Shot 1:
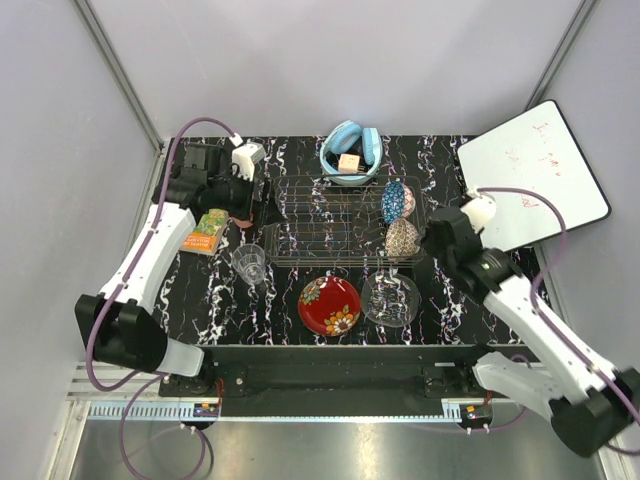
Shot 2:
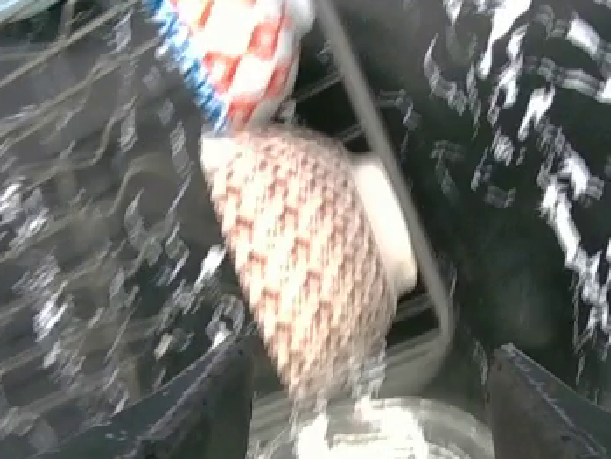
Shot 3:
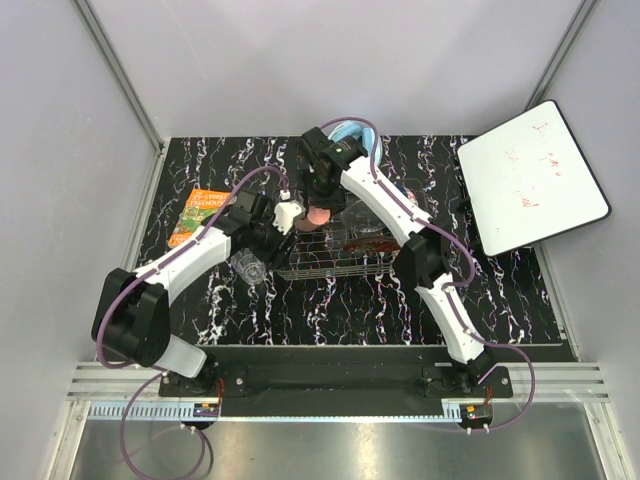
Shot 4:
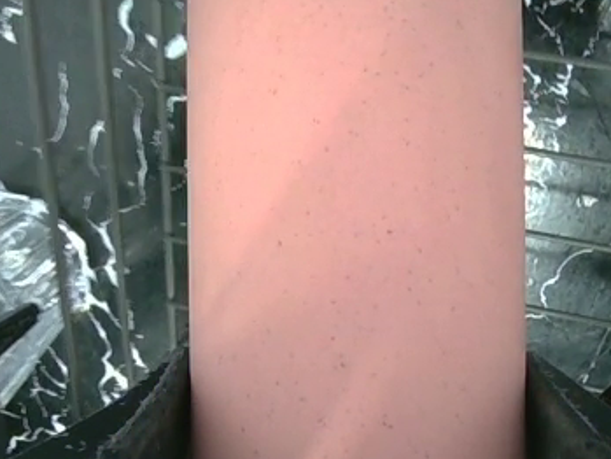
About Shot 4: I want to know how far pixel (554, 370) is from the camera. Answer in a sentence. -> The depth is 4.7 inches.
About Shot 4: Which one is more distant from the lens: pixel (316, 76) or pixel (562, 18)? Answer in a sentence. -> That would be pixel (562, 18).
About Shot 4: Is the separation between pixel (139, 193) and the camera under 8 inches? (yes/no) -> no
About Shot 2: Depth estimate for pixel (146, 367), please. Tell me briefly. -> Roughly 15.5 inches.
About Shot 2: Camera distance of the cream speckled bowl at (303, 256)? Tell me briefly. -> About 9.2 inches from the camera.
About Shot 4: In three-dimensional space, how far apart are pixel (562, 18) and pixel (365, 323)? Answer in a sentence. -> My estimate is 6.2 inches.
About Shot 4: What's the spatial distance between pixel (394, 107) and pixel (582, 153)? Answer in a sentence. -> They're about 5.9 inches apart.
